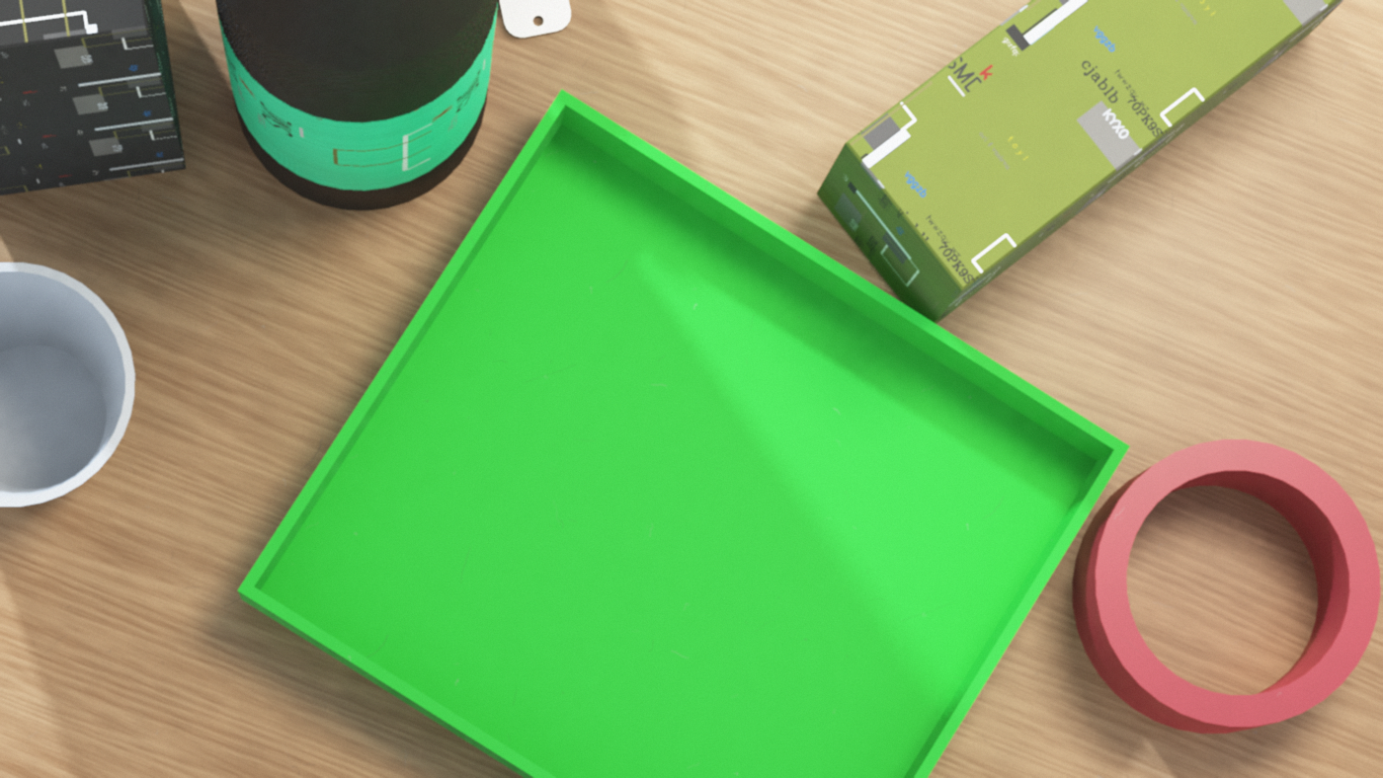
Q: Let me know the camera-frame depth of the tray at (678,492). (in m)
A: Approximately 1.4 m.
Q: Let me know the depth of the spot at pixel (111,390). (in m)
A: Approximately 1.4 m.
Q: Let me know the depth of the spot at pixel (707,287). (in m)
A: Approximately 1.4 m.
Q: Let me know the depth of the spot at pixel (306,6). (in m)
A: Approximately 1.2 m.
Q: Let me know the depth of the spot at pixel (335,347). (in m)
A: Approximately 1.4 m.
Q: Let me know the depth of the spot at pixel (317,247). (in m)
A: Approximately 1.4 m.
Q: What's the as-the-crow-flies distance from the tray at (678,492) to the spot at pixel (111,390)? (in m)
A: Approximately 0.2 m.
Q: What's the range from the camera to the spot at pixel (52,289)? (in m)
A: Somewhere near 1.3 m.
